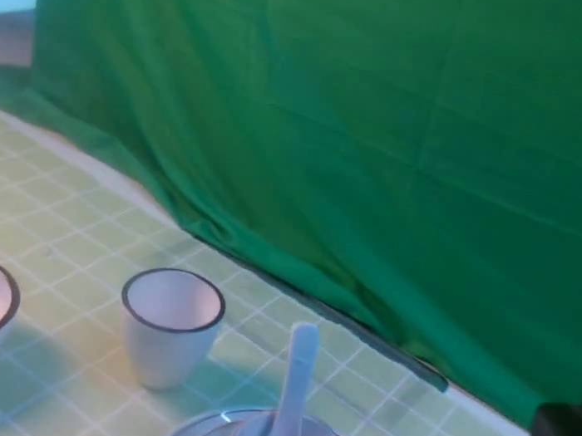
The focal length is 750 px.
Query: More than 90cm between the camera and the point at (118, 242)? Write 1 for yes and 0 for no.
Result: 0
